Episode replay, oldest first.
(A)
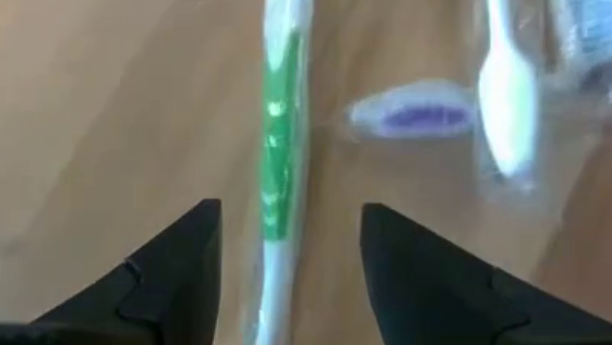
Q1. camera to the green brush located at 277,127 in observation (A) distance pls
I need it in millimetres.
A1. around 143mm

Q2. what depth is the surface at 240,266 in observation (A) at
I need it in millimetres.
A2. around 143mm

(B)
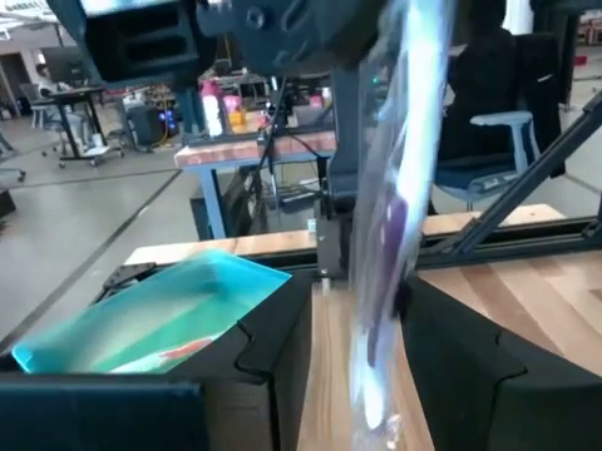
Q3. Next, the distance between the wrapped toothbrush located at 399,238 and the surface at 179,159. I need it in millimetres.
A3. around 1599mm

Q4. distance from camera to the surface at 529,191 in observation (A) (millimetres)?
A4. around 147mm

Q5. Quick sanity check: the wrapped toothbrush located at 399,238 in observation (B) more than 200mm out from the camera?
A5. no

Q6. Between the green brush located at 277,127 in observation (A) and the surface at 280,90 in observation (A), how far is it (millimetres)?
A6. around 11mm

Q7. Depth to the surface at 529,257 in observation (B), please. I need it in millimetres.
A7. around 565mm

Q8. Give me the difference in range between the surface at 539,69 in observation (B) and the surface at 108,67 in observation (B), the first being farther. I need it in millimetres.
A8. around 1597mm

